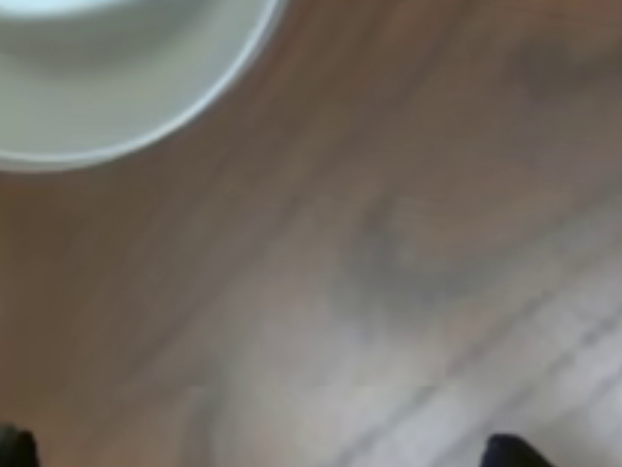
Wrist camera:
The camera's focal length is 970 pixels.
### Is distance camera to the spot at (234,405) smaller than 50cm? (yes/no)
Yes.

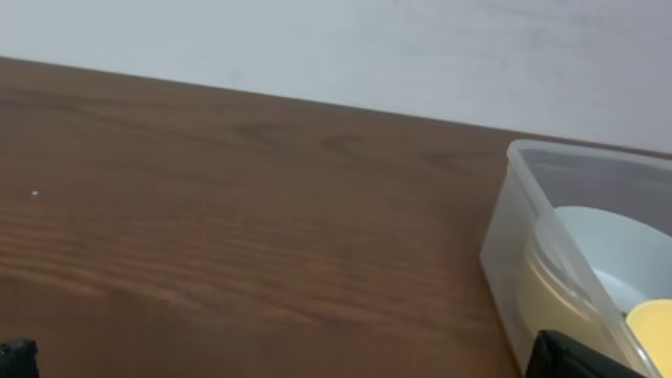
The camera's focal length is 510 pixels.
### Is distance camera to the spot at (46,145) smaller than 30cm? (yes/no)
No.

